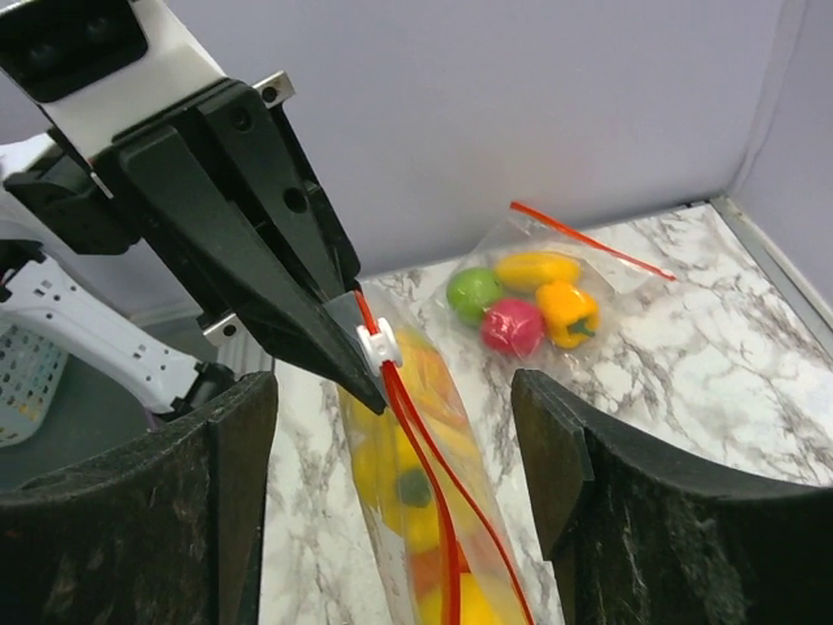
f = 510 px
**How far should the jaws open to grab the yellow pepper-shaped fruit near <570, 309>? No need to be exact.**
Roughly 3 inches.

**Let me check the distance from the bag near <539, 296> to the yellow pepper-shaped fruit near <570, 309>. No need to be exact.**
About 2 inches.

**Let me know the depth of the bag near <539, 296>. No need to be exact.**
About 27 inches.

